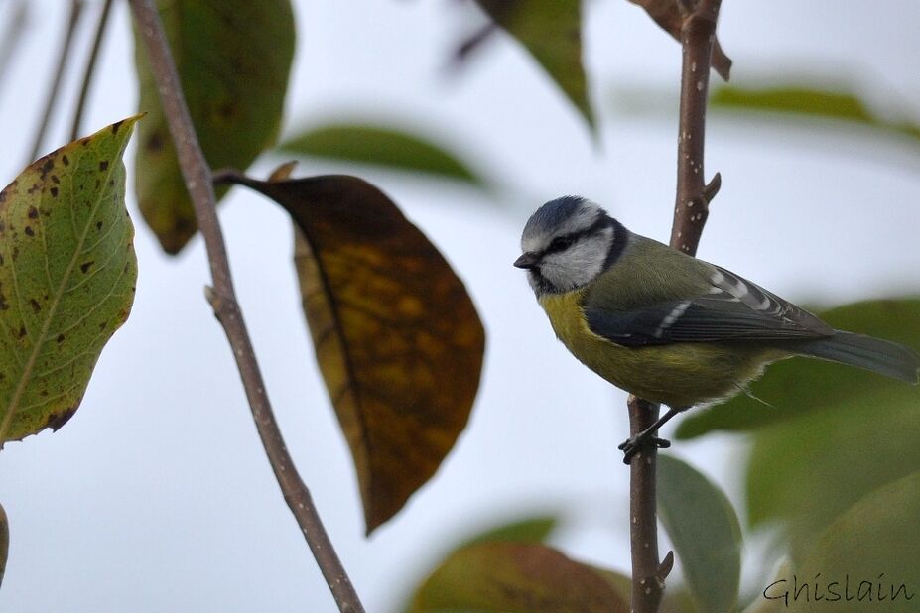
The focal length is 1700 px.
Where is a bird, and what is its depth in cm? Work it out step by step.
Position in the image: (673, 314)
Opposite edges: (514, 263), (917, 382)
Size in the image = sqrt((917 - 514)^2 + (382 - 263)^2) = 420 px
Physical size ≈ 12.3 cm
Depth = focal length * physical size / size in the image = 1700 * 12.3 / 420 = 49.8 cm
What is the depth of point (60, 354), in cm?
29.9
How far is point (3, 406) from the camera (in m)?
0.301
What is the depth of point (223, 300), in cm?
32.1
